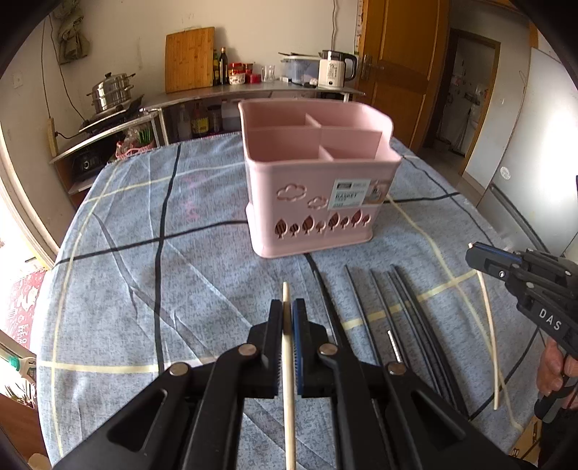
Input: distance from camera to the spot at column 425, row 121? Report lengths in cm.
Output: 134.8 cm
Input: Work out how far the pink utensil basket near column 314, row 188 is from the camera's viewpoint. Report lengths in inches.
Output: 7.3 in
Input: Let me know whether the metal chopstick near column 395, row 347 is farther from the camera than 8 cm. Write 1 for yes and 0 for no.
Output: 1
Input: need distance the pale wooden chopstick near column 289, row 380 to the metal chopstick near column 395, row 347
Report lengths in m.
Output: 0.115 m
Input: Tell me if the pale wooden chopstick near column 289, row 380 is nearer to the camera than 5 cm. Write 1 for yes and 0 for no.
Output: 0
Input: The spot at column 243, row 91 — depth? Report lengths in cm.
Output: 87.8 cm
